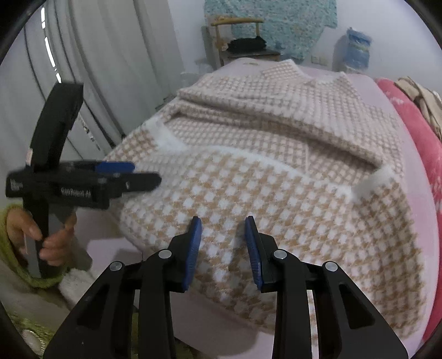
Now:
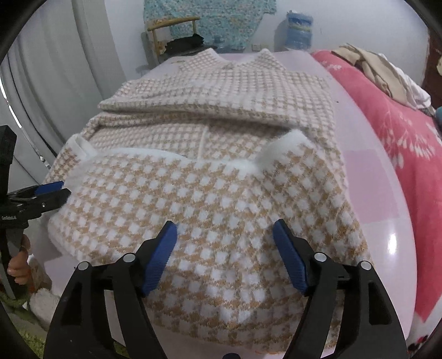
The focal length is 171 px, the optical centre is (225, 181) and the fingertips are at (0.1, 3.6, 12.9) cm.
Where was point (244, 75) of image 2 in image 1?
[331, 99]
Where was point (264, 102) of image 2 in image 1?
[355, 134]
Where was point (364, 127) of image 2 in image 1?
[420, 171]
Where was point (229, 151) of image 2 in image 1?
[328, 175]
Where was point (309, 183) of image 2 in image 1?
[394, 212]
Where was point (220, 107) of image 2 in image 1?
[321, 131]
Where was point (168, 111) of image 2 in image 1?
[268, 119]
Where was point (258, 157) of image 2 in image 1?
[356, 187]
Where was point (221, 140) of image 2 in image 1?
[318, 161]
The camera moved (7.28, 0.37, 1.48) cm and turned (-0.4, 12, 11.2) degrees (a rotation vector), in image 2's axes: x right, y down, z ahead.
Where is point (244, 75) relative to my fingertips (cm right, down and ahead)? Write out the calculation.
In image 1: (331, 99)
Lens distortion: too large to triangulate
Depth by eye ≈ 25.5 cm
Right of the camera ≈ 3.4 cm
Down from the camera ≈ -18.4 cm
From the fingertips = (right, down, depth) − fingertips = (3.4, -18.4, 25.5) − (0.1, 3.6, 12.9) = (3.3, -22.0, 12.6) cm
Between the fingers? no
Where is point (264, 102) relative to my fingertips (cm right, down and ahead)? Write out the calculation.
In image 1: (355, 134)
Lens distortion: too large to triangulate
Depth by eye ≈ 19.1 cm
Right of the camera ≈ 4.8 cm
Down from the camera ≈ -9.7 cm
From the fingertips = (right, down, depth) − fingertips = (4.8, -9.7, 19.1) − (0.1, 3.6, 12.9) = (4.7, -13.3, 6.2) cm
Between the fingers? no
